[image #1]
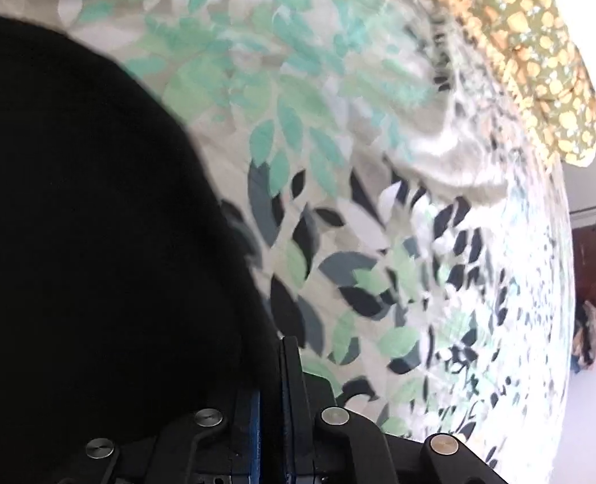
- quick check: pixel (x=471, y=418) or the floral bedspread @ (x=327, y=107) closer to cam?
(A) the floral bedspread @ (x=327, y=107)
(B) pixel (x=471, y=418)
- (A) the floral bedspread @ (x=327, y=107)
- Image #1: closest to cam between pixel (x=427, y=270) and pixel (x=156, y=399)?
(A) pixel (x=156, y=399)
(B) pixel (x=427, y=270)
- (A) pixel (x=156, y=399)
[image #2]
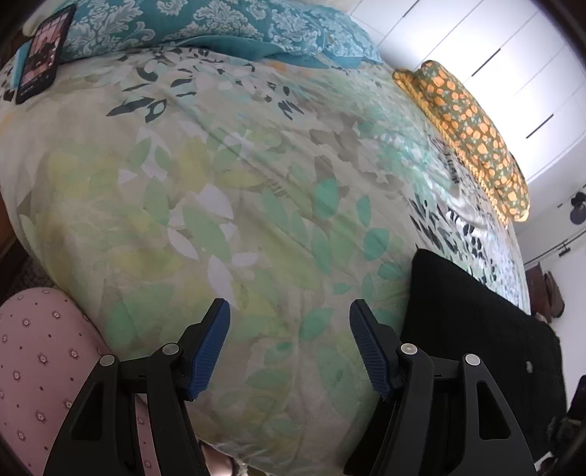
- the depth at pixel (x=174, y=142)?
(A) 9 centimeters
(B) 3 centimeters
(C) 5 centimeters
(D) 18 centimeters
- (D) 18 centimeters
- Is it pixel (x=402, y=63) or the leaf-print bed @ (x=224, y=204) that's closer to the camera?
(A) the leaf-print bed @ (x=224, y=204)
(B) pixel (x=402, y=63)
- (A) the leaf-print bed @ (x=224, y=204)
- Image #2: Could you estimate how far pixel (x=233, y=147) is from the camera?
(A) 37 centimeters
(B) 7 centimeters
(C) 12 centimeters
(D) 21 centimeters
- (D) 21 centimeters
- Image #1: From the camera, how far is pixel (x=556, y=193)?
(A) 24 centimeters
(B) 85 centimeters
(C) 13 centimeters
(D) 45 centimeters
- (B) 85 centimeters
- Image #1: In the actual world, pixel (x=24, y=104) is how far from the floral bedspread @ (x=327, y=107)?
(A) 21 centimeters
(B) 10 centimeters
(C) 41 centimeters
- (A) 21 centimeters
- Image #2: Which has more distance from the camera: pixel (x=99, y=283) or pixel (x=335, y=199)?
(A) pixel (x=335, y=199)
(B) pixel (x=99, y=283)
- (A) pixel (x=335, y=199)
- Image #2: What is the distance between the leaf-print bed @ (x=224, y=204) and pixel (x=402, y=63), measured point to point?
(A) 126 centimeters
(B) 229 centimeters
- (B) 229 centimeters
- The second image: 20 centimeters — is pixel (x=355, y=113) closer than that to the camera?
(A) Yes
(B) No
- (B) No
